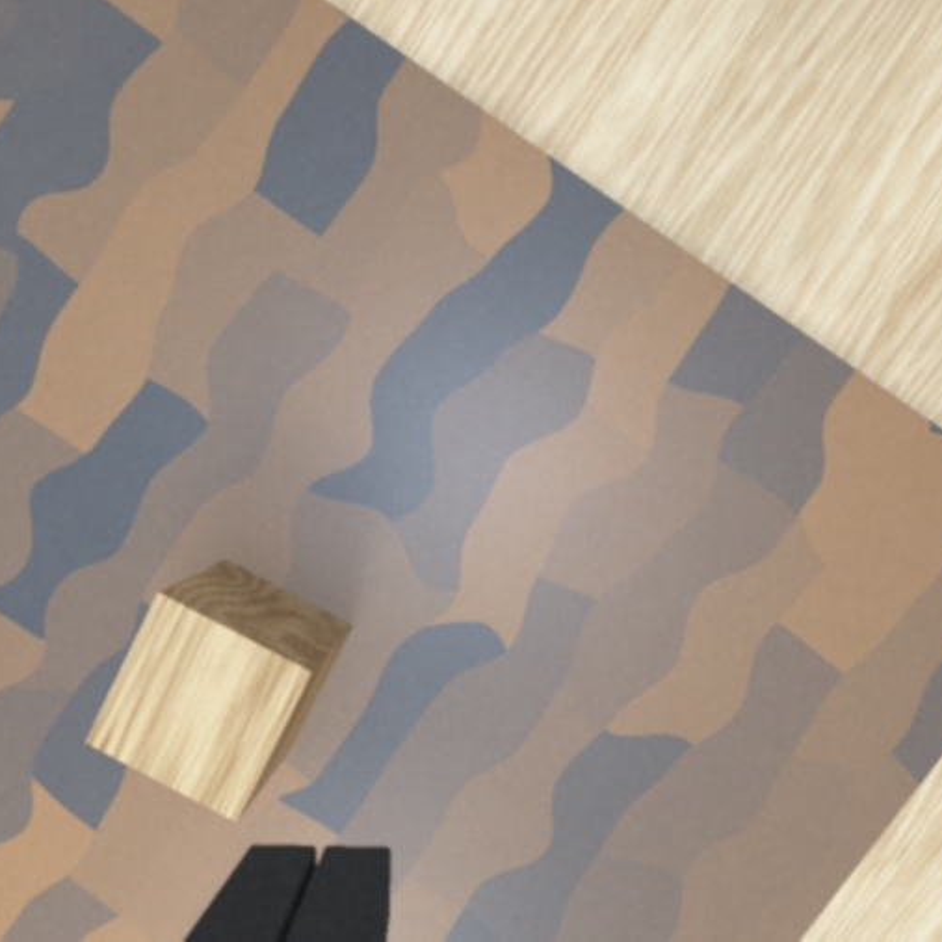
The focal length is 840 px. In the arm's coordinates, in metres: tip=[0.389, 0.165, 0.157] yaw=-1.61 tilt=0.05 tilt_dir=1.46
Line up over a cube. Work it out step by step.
Cube: pixel (218, 686)
Where the gripper would land: (456, 599)
Offset right in the picture ≈ -0.056 m
Offset up in the picture ≈ -0.014 m
Picture right, in the arm's axes = (cos(yaw), sin(yaw)) = (cos(-1.61), sin(-1.61)) = (-0.039, -0.999)
Picture up, in the arm's axes = (-sin(yaw), cos(yaw)) = (0.999, -0.039)
Move = offset right × picture right + offset up × picture up = -0.056 × (-0.039, -0.999) + (-0.014) × (0.999, -0.039) = (-0.012, 0.056) m
Target = tip + move = (0.389, 0.165) + (-0.012, 0.056) = (0.377, 0.221) m
Distance to move = √((-0.012)² + 0.056²) = 0.057 m
Lined up before moving (within 0.02 m)? 0.057 ≥ 0.02, so no
